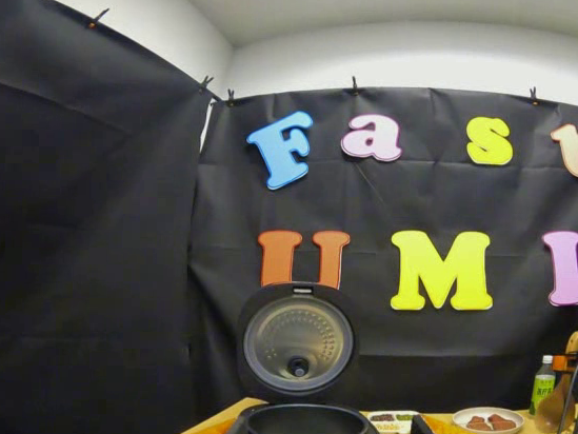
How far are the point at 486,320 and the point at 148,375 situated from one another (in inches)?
44.54

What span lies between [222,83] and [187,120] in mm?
907

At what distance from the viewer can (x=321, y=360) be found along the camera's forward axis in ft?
1.84

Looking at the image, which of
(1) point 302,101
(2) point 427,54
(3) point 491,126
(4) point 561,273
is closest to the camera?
(4) point 561,273

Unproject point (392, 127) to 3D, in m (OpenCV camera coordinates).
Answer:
(0.376, -0.401, 1.207)

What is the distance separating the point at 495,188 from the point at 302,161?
2.312 ft

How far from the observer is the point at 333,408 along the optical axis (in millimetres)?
491

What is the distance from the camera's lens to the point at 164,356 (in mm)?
996

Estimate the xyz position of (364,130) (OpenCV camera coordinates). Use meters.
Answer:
(0.275, -0.387, 1.232)

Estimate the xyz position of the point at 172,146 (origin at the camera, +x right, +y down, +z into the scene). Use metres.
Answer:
(-0.446, -0.315, 1.206)

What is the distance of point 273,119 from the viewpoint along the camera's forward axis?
1.35 meters

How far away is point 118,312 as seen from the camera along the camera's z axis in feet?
3.01

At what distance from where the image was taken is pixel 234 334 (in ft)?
3.50

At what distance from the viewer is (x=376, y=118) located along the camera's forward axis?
123.9cm

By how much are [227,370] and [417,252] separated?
79.6 cm

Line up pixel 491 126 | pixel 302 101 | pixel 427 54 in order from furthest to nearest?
1. pixel 427 54
2. pixel 302 101
3. pixel 491 126

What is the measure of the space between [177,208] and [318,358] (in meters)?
0.85

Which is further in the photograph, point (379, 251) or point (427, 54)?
point (427, 54)

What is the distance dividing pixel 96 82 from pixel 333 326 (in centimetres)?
111.7

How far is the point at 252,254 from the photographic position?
1.16 metres

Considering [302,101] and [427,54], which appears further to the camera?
[427,54]

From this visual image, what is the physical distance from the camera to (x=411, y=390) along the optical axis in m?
0.86
